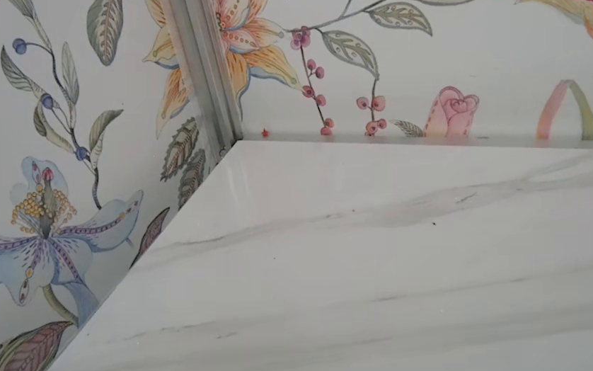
### Is the spot at 267,195 less than 9.5 inches from the camera?
Nope.

### What's the straight distance from the spot at 504,278 over to the spot at 460,261? (Unit: inches)
1.2

### How far into the scene is the spot at 460,261, counting from the camera? (Unit: inches)
14.5

